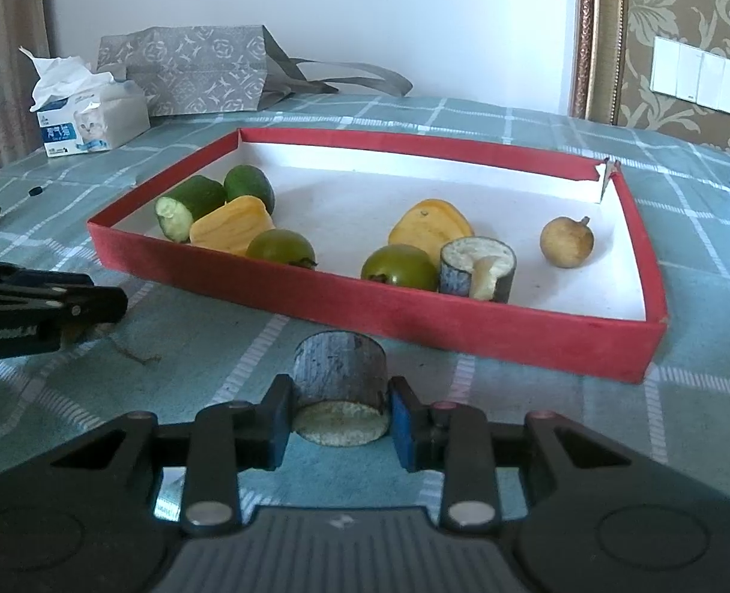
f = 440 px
Q1. Could you estimate how far the red tray at pixel (473, 325) is from the camera? Roughly is fine.
A1. It's about 0.18 meters away.

Q2. Compare the dark-skinned cut chunk at pixel (341, 382) with the surface at (465, 83): which one is closer to the camera?
A2. Pretty sure it's the dark-skinned cut chunk at pixel (341, 382).

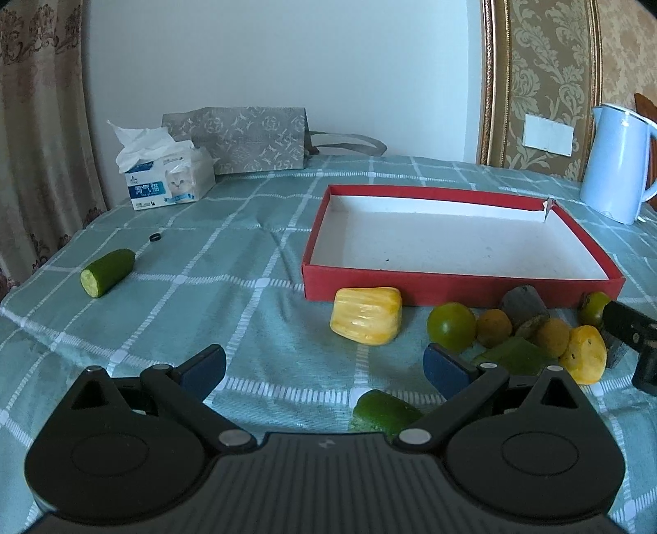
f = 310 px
Q3. Could you estimate how far the shallow red box at pixel (451, 287) is from the camera? Roughly is fine.
A3. It's about 0.22 meters away.

Q4. Compare the tissue box at pixel (166, 180) with the green round fruit at pixel (451, 326): which one is closer to the camera?
A4. Pretty sure it's the green round fruit.

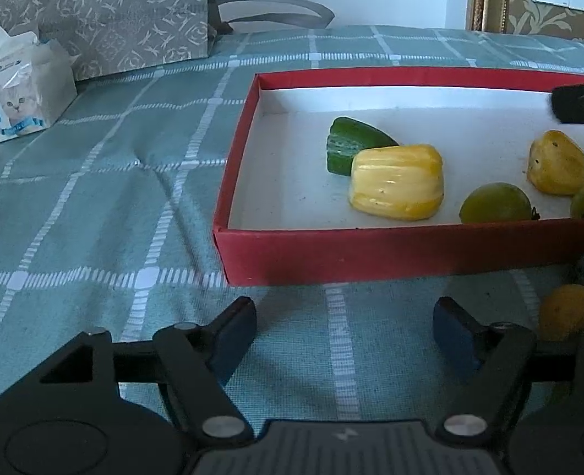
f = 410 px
Q5. Could you estimate how far the smaller yellow fruit at pixel (556, 165) is from the camera? Roughly is fine.
A5. It's about 0.21 meters away.

Q6. Compare the big yellow fruit at pixel (397, 184) with the red-rimmed tray at pixel (460, 251): which one is closer to the camera?
A6. Pretty sure it's the red-rimmed tray.

